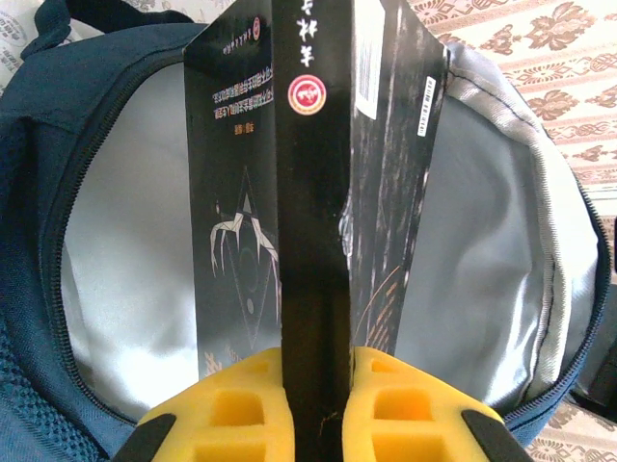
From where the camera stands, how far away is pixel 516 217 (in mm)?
174

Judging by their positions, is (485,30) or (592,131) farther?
(592,131)

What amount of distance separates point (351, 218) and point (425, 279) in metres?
0.15

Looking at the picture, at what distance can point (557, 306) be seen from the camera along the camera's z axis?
16.3 cm

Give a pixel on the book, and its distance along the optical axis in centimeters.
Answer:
(308,192), 6.4 centimeters

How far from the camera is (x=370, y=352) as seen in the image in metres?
0.09

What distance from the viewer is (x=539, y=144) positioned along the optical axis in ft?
0.51

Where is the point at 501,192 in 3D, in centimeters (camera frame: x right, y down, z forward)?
(9.0, -1.8, 17.7)

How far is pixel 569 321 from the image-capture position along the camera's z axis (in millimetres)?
170

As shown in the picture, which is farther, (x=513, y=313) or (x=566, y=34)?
(x=566, y=34)

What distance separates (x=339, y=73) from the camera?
6.0 centimetres

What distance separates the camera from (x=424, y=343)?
0.663 ft

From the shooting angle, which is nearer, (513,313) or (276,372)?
(276,372)

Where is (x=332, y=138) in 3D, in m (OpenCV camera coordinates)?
(0.003, -0.015, 0.062)

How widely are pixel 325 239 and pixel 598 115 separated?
0.69m

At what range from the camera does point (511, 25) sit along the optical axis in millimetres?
468

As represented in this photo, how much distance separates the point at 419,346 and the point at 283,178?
6.62 inches

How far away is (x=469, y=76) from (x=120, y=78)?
0.537 ft
